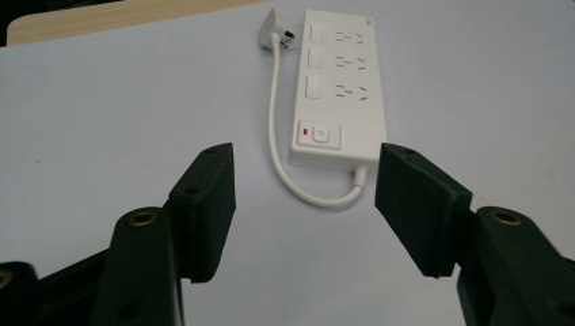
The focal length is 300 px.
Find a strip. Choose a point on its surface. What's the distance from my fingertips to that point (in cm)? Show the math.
Where the fingertips would meet: at (312, 182), depth ~ 11.4 cm
Strip: at (342, 87), depth ~ 29.3 cm
Forward = object depth - fingertip depth = 29.3 - 11.4 = 17.9 cm
Right of the fingertips ~ 4.5 cm
Down from the fingertips ~ -8.3 cm
Total distance = sqrt(forward**2 + right**2 + down**2) = sqrt(17.9**2 + 4.5**2 + (-8.3)**2) = 20.2 cm
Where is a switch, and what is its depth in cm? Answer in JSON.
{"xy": [320, 133], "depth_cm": 25.8}
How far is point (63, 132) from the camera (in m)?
0.271
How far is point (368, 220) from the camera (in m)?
0.246
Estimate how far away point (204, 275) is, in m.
0.076
